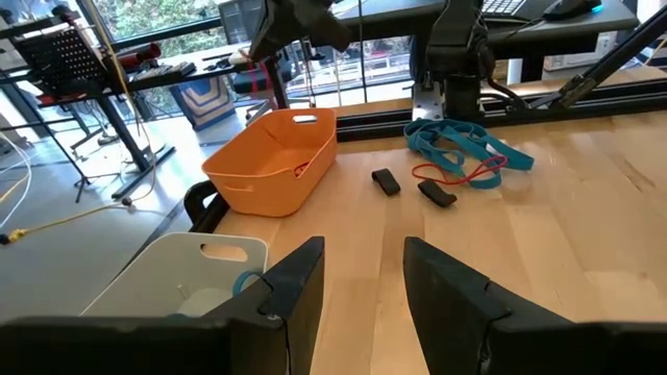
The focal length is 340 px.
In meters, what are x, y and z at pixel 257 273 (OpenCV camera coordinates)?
(-0.077, 0.081, 0.330)

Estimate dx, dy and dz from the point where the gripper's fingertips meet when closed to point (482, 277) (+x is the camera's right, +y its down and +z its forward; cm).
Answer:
(2.3, 0.1, -3.3)

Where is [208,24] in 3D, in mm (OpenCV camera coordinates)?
(-1183, -1544, 3104)

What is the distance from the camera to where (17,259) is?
2.139 m

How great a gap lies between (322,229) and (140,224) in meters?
2.179

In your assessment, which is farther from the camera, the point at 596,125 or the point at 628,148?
the point at 596,125

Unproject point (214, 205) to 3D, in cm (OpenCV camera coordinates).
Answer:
(-17.8, 2.1, 48.9)

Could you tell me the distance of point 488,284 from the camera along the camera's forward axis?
0.235ft

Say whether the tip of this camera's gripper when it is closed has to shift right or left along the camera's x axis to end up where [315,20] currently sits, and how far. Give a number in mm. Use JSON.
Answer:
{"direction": "left", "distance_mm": 30}

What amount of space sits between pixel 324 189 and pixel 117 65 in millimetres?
1974

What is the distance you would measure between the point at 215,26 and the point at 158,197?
1.732 metres

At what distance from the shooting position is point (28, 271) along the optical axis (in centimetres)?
200.5

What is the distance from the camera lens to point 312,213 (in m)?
0.455

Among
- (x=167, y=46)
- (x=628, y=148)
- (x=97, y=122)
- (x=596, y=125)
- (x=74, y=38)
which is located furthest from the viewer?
(x=97, y=122)

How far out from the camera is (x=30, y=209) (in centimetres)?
270.1

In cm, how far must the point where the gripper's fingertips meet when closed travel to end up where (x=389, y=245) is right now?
27.6

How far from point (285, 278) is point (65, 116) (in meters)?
4.449

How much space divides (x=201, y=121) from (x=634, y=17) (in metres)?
3.328

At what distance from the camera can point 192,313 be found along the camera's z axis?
35.0cm

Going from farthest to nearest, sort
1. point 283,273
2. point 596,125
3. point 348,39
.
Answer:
point 596,125 > point 348,39 > point 283,273

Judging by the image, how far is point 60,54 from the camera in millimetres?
1845

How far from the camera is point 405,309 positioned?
0.307m

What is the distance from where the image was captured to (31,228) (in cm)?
243.6

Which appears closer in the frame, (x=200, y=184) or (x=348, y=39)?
(x=348, y=39)

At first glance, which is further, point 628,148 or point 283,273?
point 628,148

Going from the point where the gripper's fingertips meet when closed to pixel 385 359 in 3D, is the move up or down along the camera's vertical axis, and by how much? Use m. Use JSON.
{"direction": "down", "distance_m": 0.119}

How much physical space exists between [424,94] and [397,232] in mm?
359
